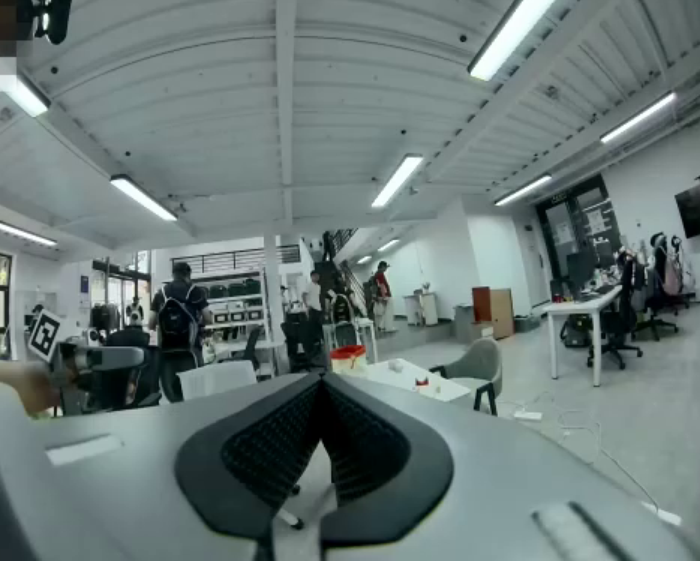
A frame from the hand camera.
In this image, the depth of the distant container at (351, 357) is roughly 1.102 meters.
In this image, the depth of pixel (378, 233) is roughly 5.133 meters.
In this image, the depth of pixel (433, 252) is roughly 5.233 meters.
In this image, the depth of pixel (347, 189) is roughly 3.469 meters.
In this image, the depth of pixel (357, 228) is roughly 4.993 meters.
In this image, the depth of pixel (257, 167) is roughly 2.419 meters.
